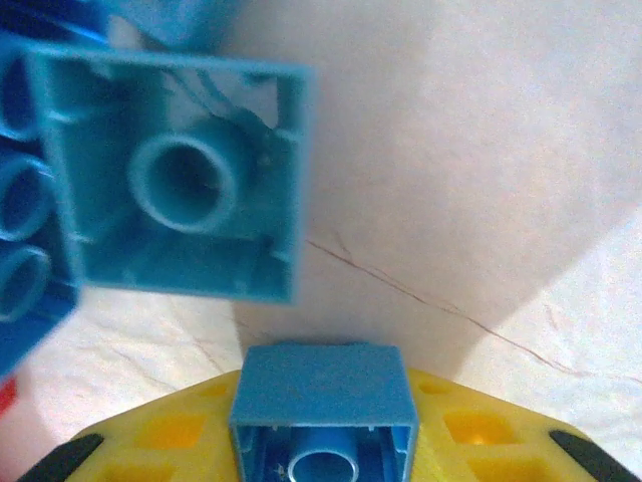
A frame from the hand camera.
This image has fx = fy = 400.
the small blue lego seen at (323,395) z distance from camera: 7 centimeters
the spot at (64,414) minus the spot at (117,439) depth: 4 centimeters
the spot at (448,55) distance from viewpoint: 6 centimeters
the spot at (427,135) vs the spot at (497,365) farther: the spot at (497,365)
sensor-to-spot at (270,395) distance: 7 centimeters
